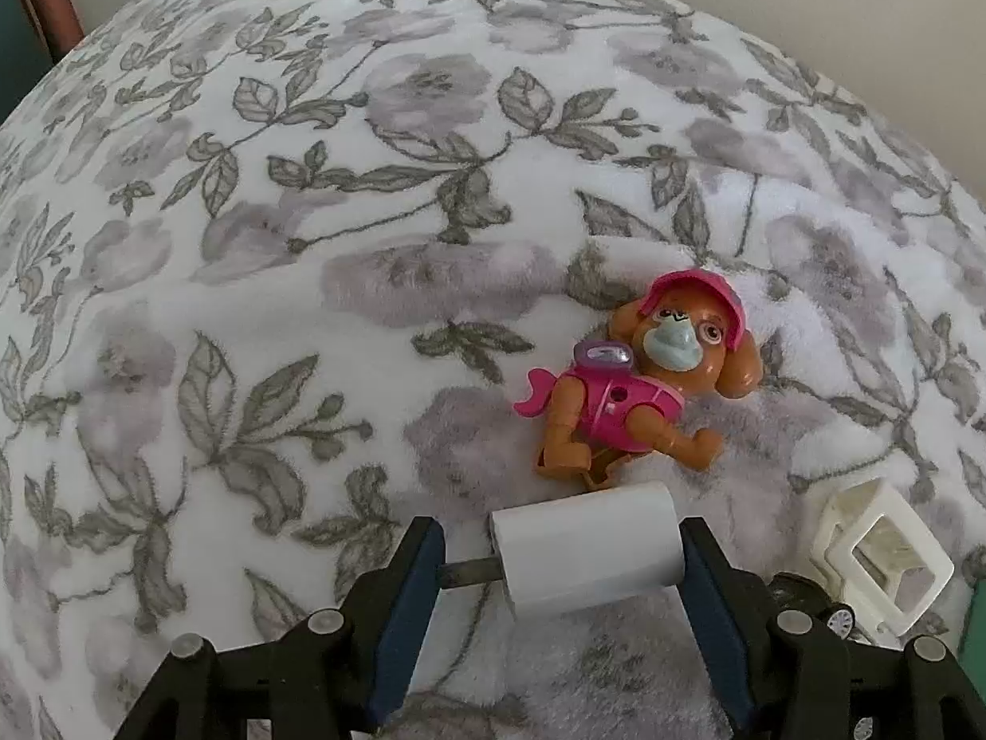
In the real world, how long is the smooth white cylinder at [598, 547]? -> 41 mm
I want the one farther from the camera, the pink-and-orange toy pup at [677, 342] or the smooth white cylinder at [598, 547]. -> The pink-and-orange toy pup
